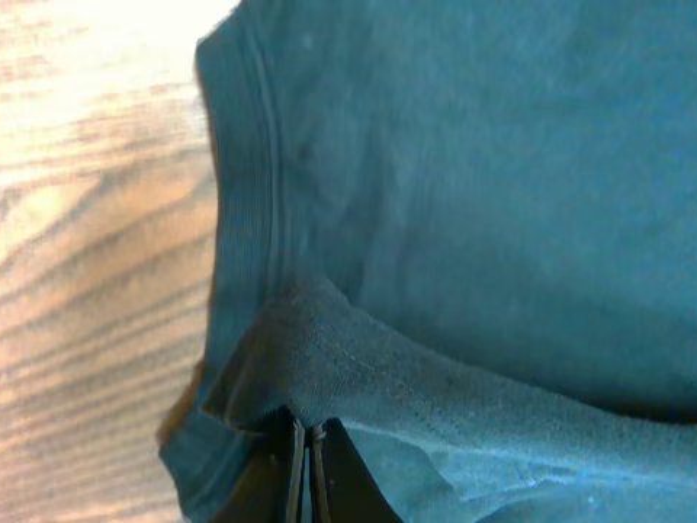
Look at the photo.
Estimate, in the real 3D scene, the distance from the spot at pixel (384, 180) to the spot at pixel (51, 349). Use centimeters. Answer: 13.3
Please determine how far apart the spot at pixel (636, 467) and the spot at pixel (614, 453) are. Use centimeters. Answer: 1.2
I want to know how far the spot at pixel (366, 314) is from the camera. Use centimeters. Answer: 17.9
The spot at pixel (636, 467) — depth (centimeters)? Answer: 19.7
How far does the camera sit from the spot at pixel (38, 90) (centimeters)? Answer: 14.7
